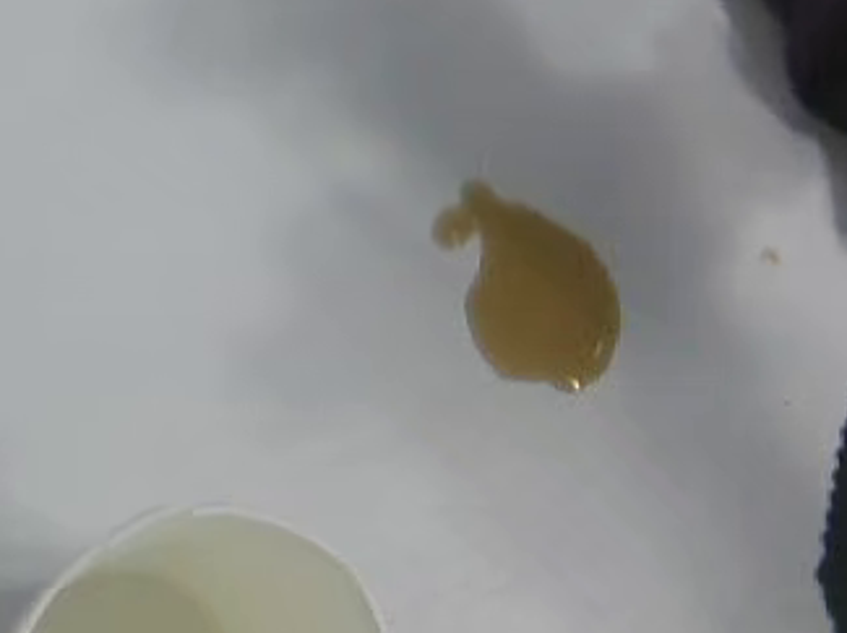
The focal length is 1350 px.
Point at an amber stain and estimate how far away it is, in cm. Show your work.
Location: (543, 303)
Opposite edges: (480, 183), (581, 386)
Apparent span = sqrt((581 - 480)^2 + (386 - 183)^2) = 227 px
True span: about 5.9 cm
Depth = focal length * true span / apparent span = 1350 * 5.9 / 227 = 35.1 cm
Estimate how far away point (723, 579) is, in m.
0.35
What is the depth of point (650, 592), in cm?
33.8
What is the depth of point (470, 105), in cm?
35.9
